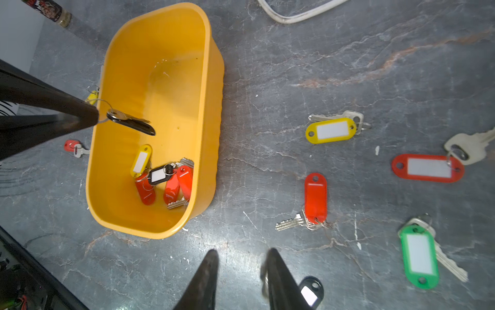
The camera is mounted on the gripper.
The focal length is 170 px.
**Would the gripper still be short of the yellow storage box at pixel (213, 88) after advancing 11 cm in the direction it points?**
Yes.

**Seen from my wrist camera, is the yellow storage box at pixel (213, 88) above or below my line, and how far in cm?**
6 cm up.

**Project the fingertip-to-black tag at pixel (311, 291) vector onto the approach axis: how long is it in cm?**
4 cm.

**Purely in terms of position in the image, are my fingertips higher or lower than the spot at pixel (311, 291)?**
Higher.

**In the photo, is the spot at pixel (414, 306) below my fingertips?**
Yes.

